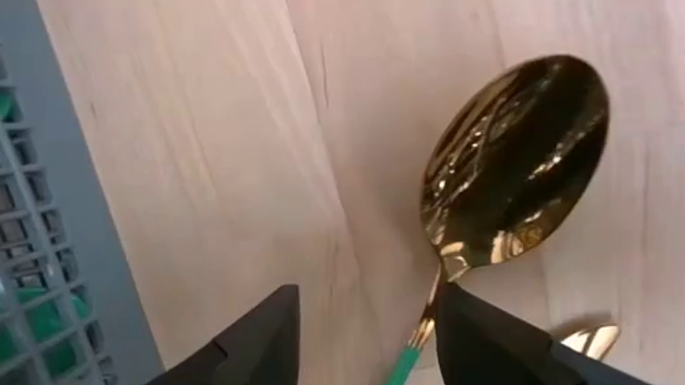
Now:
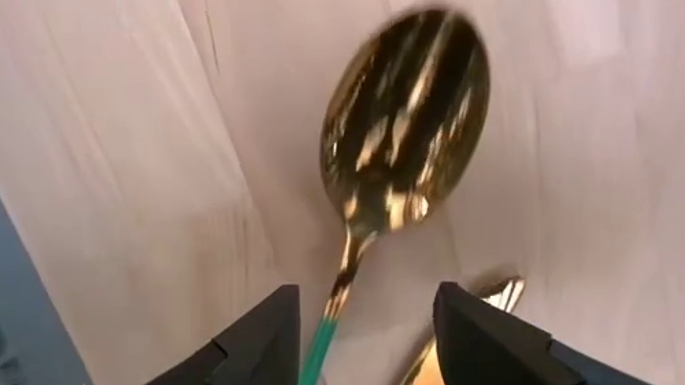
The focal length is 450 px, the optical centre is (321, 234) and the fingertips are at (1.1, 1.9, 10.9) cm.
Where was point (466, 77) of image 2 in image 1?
[581, 119]
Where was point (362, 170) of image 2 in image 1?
[461, 206]
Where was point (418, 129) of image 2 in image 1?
[524, 170]
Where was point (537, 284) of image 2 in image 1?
[633, 333]
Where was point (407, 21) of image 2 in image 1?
[525, 70]
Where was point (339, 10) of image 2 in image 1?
[453, 62]
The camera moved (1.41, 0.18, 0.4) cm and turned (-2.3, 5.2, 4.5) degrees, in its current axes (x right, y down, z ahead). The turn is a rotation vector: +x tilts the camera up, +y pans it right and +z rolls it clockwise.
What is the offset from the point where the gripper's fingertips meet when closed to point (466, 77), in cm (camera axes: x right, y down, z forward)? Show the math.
Match in image 1: (581, 119)
Lens distortion: small
With the camera's turn undone = (581, 119) rotated by (2.3, -5.2, -4.5) degrees = (522, 87)
Parallax in x = 522 − 466 = 56 px
Pixels from centre = 522 − 321 = 201 px
Depth = (focal length × move right − pixels from centre × move ahead) / parallax = (450 × 1.41 − 201 × 0.4) / 56 = (634.5 − 80.4) / 56 = 554.1 / 56 = 9.9 cm
Right of the camera = (x − centre x) × depth / focal length = (466 − 321) × 9.9 / 450 = 3.2 cm
Down from the camera = (y − centre y) × depth / focal length = (77 − 234) × 9.9 / 450 = -3.5 cm
Offset = (right, down, depth) − fingertips = (3.2, -3.5, 9.9) − (1.1, 1.9, 10.9) = (2.1, -5.4, -1.0) cm
Is that point where the fingertips would close? no
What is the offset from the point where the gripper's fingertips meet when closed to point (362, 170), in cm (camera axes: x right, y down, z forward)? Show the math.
Match in image 1: (461, 206)
Lens distortion: small
With the camera's turn undone = (461, 206) rotated by (2.3, -5.2, -4.5) degrees = (415, 180)
Parallax in x = 415 − 362 = 53 px
Pixels from centre = 415 − 321 = 94 px
Depth = (focal length × move right − pixels from centre × move ahead) / parallax = (450 × 1.41 − 94 × 0.4) / 53 = (634.5 − 37.6) / 53 = 596.9 / 53 = 11.3 cm
Right of the camera = (x − centre x) × depth / focal length = (362 − 321) × 11.3 / 450 = 1.0 cm
Down from the camera = (y − centre y) × depth / focal length = (170 − 234) × 11.3 / 450 = -1.6 cm
Offset = (right, down, depth) − fingertips = (1.0, -1.6, 11.3) − (1.1, 1.9, 10.9) = (-0.1, -3.5, 0.4) cm
Is that point where the fingertips would close? no
